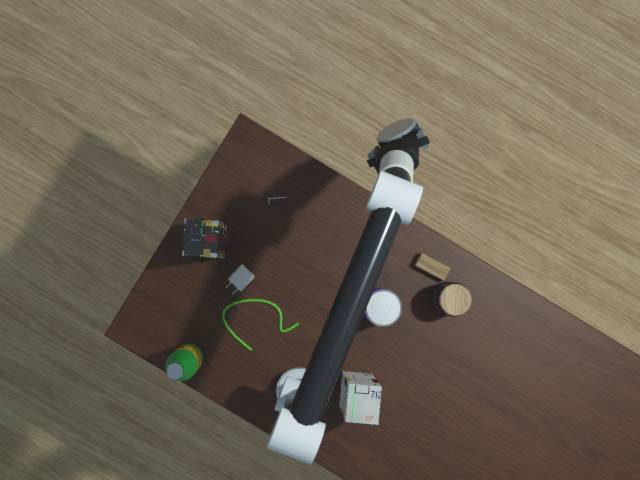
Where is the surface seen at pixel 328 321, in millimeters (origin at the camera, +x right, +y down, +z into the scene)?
(14, 134, 1521)

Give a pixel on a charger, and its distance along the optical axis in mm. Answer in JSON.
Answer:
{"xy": [240, 278], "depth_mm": 1915}

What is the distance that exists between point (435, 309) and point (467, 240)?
31.61 inches

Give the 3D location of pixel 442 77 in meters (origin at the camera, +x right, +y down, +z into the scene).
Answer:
(0.359, -0.477, 2.713)

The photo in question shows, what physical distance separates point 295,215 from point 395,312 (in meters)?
0.300

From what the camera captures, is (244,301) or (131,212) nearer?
(244,301)

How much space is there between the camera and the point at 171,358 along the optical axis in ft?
5.791

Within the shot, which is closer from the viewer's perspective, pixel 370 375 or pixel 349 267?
pixel 349 267

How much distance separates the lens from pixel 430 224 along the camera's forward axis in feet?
8.861

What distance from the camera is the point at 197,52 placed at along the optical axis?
2.692m

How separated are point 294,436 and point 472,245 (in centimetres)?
135.2

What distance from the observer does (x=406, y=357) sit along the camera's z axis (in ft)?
6.360

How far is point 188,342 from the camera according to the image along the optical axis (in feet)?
6.315

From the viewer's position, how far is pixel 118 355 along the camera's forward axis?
8.733 feet

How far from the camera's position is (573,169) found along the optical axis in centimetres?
271.9

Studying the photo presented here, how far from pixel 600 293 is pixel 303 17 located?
118.8 centimetres

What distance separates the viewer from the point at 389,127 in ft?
5.966

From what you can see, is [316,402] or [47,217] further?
[47,217]
